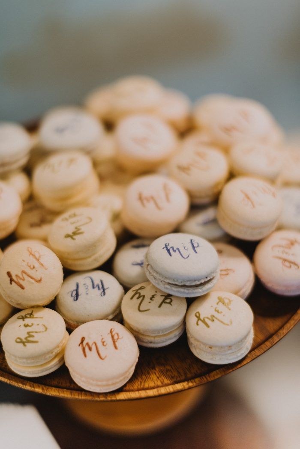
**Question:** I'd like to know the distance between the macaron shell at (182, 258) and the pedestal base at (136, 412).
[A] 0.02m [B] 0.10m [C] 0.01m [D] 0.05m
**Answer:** [B] 0.10m

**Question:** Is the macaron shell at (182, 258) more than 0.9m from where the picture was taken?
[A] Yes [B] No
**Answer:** [B] No

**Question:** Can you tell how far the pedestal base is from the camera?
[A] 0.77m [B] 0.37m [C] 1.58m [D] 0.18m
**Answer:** [B] 0.37m

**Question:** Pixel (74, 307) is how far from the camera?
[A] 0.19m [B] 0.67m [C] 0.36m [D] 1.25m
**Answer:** [C] 0.36m

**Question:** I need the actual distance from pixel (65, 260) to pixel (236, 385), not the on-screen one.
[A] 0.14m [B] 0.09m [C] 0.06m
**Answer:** [A] 0.14m

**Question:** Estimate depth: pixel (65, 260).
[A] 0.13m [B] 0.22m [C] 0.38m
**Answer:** [C] 0.38m

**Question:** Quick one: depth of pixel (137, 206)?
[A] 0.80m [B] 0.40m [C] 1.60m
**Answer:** [B] 0.40m

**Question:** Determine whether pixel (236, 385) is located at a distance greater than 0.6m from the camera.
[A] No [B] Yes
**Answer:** [A] No

